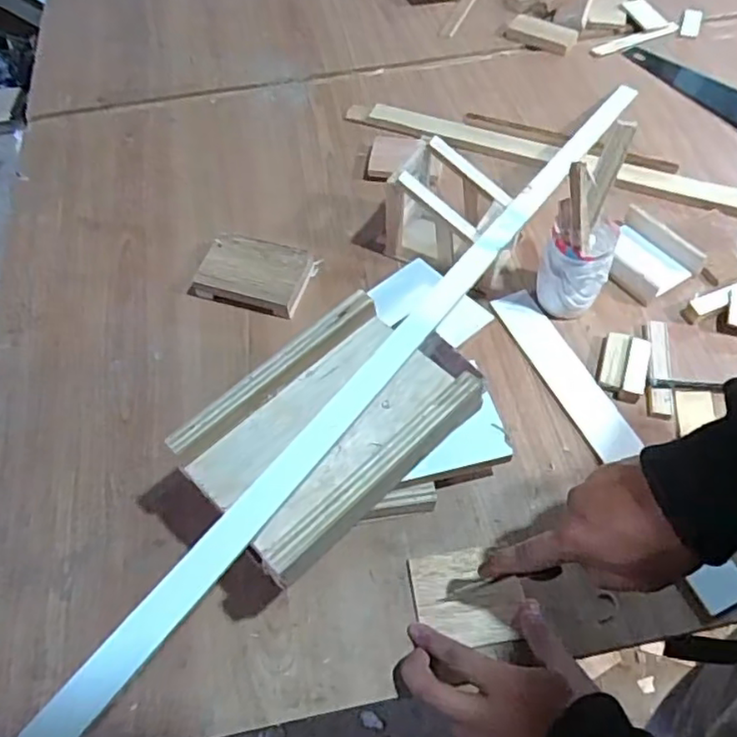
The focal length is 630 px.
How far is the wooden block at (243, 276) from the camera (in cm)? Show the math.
Edge pixels: (201, 261), (306, 286)
Actual size ≈ 11.7 cm
Size in the image = sqrt((306 - 201)^2 + (286 - 261)^2) = 108 px
Depth = focal length * actual size / size in the image = 630 * 11.7 / 108 = 68.2 cm
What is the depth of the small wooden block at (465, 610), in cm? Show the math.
Edge pixels: (412, 597), (524, 597)
Actual size ≈ 8.9 cm
Size in the image = 524 - 412 = 112 px
Depth = focal length * actual size / size in the image = 630 * 8.9 / 112 = 50.1 cm
